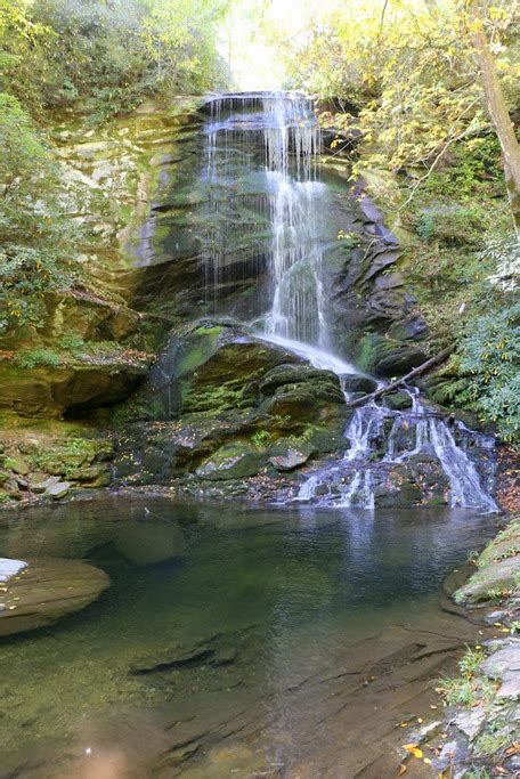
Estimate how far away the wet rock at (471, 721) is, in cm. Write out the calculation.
Endpoints: (482, 707), (460, 731)
Real size ~ 16.8 cm
Size in the image = sqrt((482 - 460)**2 + (731 - 707)**2) = 33 px
Focal length ~ 480 px
Depth = focal length * real size / size in the image = 480 * 16.8 / 33 = 244.4 cm
